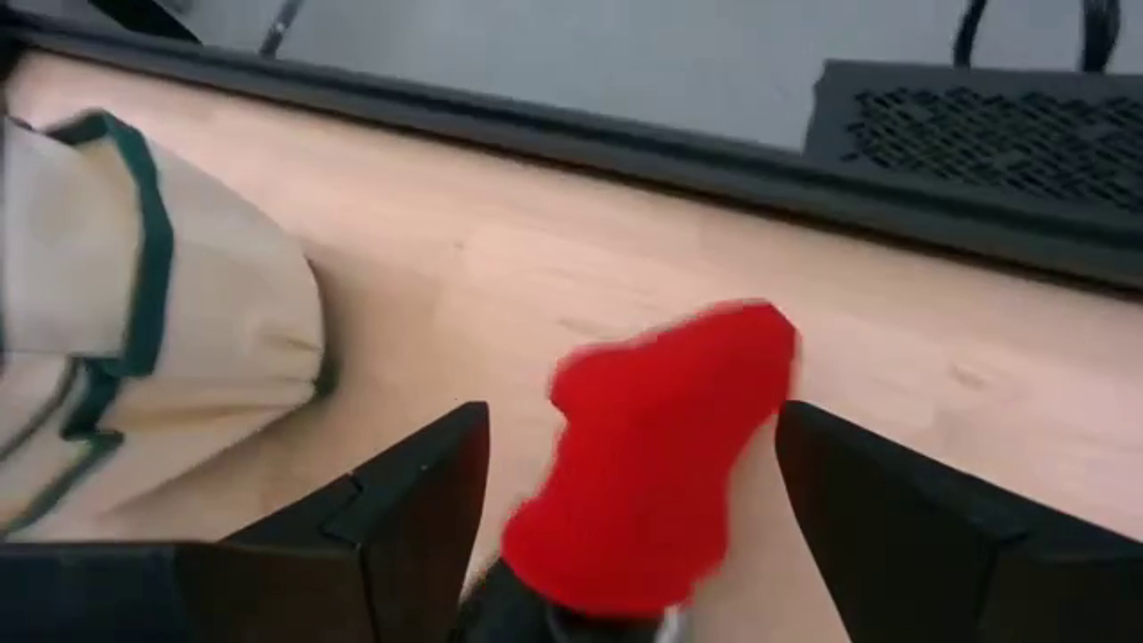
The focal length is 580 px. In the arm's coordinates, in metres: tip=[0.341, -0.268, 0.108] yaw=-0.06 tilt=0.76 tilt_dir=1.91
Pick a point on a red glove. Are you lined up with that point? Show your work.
Red glove: pixel (661, 445)
Going straight down, the gripper lands at: (683, 455)
Offset right in the image ≈ -0.005 m
Offset up in the image ≈ 0.002 m
Image right, in the arm's axes = (cos(yaw), sin(yaw)) = (cos(-0.06), sin(-0.06)) = (0.998, -0.060)
Image up, in the arm's axes = (-sin(yaw), cos(yaw)) = (0.060, 0.998)
Move = offset right × image right + offset up × image up = -0.005 × (0.998, -0.060) + 0.002 × (0.060, 0.998) = (-0.005, 0.002) m
New position = tip + move = (0.341, -0.268) + (-0.005, 0.002) = (0.336, -0.266) m
Length of the move = √((-0.005)² + 0.002²) = 0.005 m
Lined up (within 0.02 m)? 0.005 < 0.02, so yes
